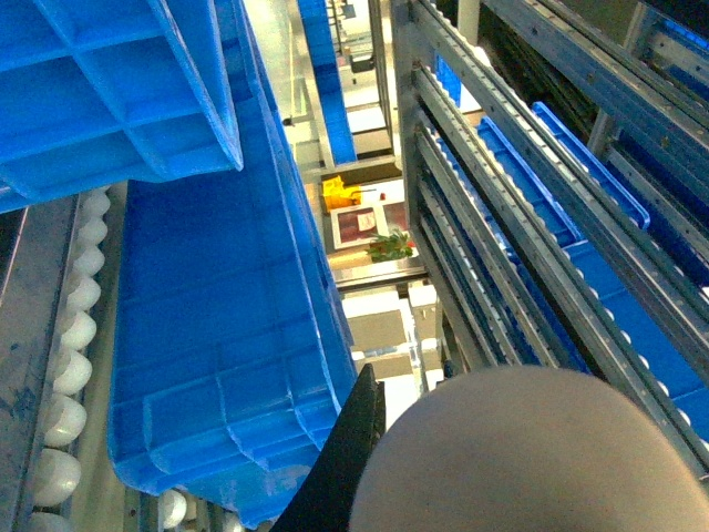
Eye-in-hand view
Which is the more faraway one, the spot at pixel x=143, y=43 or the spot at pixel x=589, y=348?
The spot at pixel x=589, y=348.
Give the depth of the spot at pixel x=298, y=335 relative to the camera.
Roughly 334mm.
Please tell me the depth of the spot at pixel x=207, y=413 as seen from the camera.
Roughly 310mm.
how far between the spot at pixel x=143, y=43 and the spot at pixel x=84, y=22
Roughly 15mm.
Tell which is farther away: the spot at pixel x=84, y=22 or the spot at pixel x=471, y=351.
The spot at pixel x=471, y=351.
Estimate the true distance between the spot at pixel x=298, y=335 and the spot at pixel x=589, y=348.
Roughly 486mm.
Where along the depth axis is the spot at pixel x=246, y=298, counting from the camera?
Roughly 364mm.
